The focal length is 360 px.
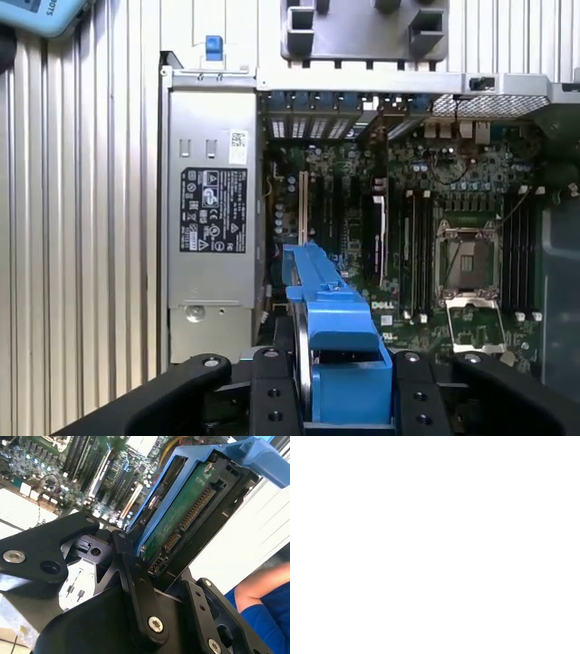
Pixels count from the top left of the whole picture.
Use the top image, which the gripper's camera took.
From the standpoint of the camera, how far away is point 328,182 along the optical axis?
1.357 feet

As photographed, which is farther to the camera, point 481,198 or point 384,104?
point 481,198

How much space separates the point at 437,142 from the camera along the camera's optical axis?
41.3cm

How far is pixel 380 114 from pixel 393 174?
0.121 metres

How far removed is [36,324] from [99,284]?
0.090m

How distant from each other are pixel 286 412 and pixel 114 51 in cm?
48.7

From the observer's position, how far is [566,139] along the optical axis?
362mm

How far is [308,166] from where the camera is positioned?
41.3cm

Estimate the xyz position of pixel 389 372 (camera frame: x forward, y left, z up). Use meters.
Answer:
(0.094, -0.026, -0.041)

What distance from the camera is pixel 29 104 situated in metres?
0.433

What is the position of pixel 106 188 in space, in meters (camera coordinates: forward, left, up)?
(0.434, 0.228, 0.039)

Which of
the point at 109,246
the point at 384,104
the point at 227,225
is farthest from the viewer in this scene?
the point at 109,246

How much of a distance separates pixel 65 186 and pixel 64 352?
20.5 cm

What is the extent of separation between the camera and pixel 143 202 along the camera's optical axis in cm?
43.5

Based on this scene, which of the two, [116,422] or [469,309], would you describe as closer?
[116,422]

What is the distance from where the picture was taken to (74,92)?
0.433 m

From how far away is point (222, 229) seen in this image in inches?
10.58
